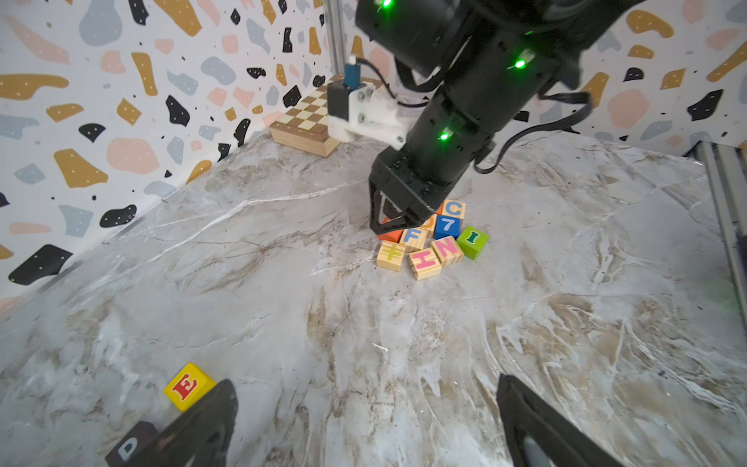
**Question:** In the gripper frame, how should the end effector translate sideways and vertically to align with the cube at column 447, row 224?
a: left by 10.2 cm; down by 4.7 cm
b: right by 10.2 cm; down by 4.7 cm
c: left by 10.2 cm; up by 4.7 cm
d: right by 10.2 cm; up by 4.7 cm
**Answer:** b

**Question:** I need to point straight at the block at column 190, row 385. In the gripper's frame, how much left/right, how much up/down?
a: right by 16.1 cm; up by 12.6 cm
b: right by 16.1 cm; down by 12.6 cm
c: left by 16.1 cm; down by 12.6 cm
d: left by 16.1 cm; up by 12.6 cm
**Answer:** c

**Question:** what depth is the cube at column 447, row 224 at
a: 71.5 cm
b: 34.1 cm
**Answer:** b

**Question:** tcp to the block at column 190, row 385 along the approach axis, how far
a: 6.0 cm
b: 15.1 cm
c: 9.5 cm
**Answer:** c

